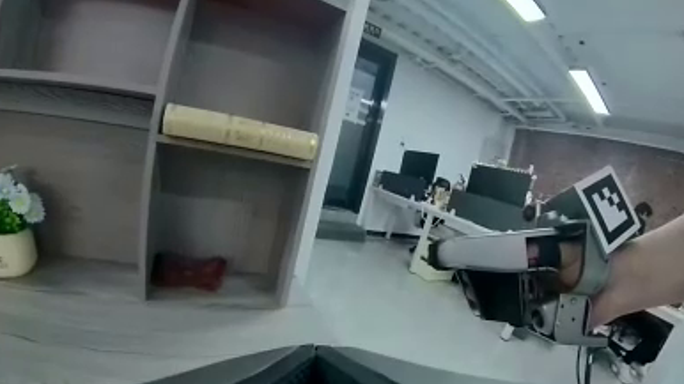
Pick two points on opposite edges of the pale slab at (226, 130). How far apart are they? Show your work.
Real size ≈ 22.9 cm
Edge pixels: (162, 119), (315, 147)
Size in pixels = √((315 - 162)² + (147 - 119)²) = 156 px
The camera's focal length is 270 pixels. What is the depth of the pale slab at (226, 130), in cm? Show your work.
Depth = focal length · real size / size in pixels = 270 · 22.9 / 156 = 39.6 cm
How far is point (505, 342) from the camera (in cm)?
189.5
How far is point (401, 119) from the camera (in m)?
3.846
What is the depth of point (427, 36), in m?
3.092
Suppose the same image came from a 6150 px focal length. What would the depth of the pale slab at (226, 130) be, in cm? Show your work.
Depth = focal length · real size / size in pixels = 6150 · 22.9 / 156 = 902.8 cm
